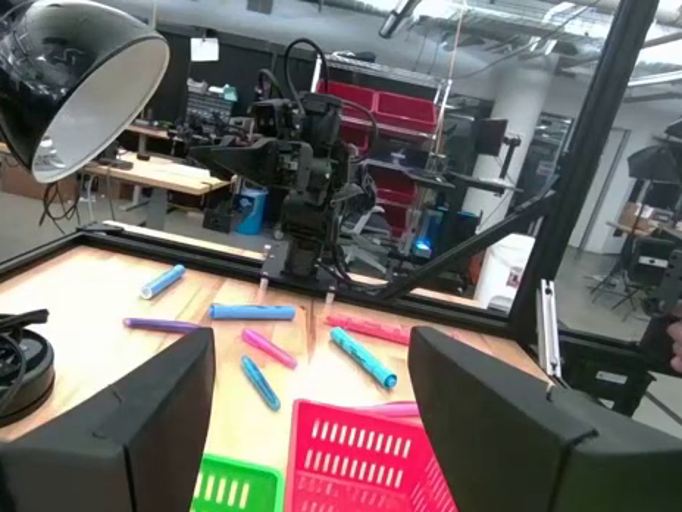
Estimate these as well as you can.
How far away does the red basket at (365,483) sit from the point where this was shot? No need to be exact. Answer: 14 inches
Could you work out the full three-part move from my fingertips to the green basket at (237,490)? No need to be exact. Answer: 1 inch to the left / 6 inches down / 5 inches forward
Shift the hand to face the red basket at (365,483): how much over and up or down? No need to be exact. Answer: 2 inches to the right / 9 inches down
